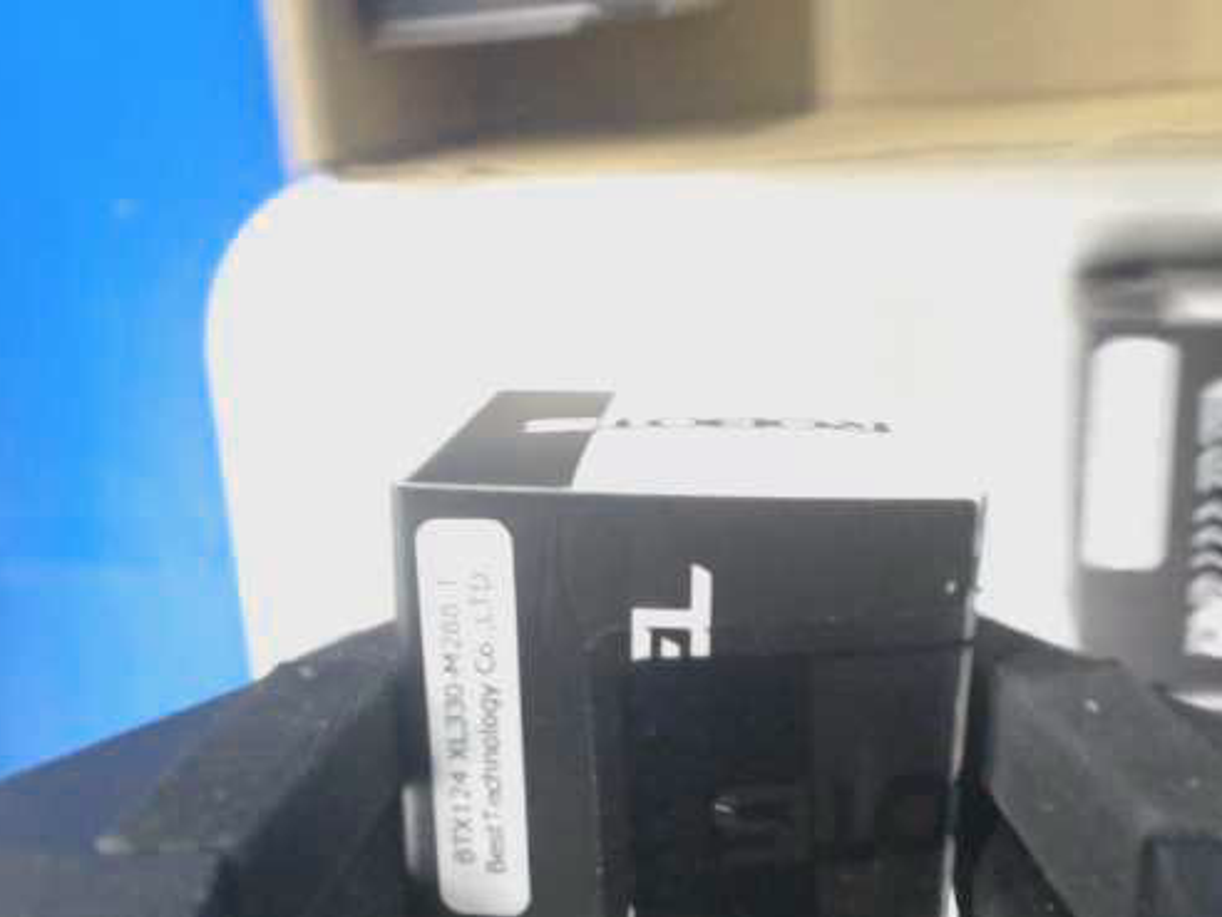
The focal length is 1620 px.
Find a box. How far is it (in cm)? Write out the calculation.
Position in the image: (689, 632)
Opposite edges: (411, 752), (957, 752)
Size in pixels = 957 - 411 = 546 px
Physical size ≈ 4.5 cm
Distance = focal length × physical size / size in pixels = 1620 × 4.5 / 546 = 13.4 cm
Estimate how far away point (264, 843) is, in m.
0.10
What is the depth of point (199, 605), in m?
0.35
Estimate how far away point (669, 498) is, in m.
0.12
